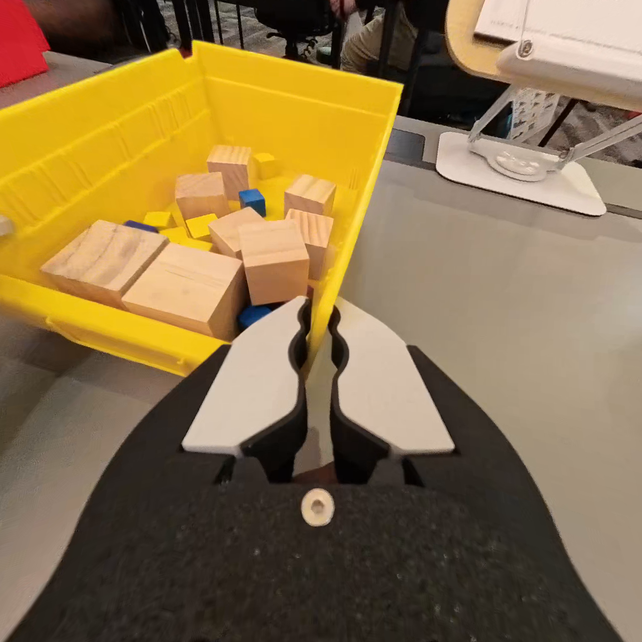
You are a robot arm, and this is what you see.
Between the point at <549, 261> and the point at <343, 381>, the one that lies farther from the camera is the point at <549, 261>.
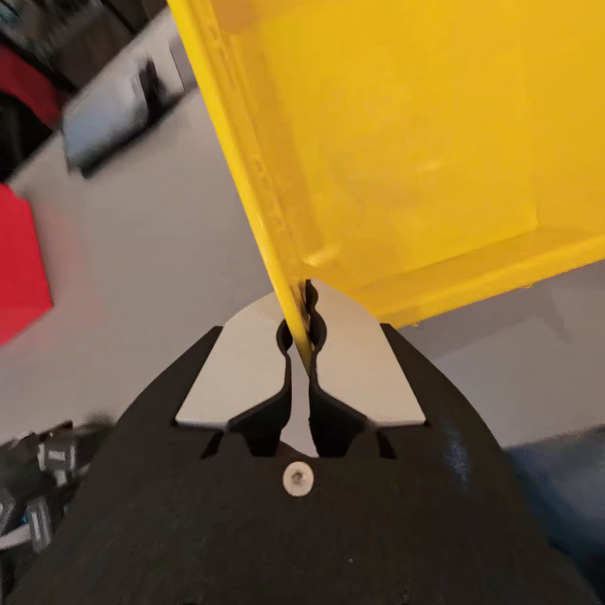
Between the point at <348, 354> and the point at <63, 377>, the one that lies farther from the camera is the point at <63, 377>.
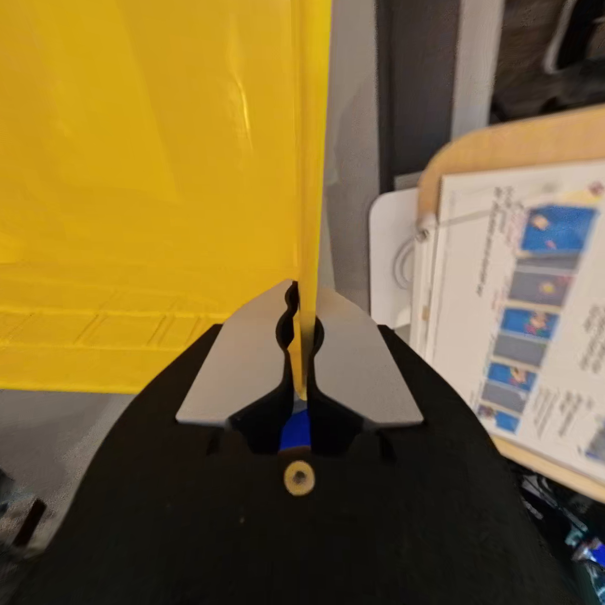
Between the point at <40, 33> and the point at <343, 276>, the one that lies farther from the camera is the point at <343, 276>.
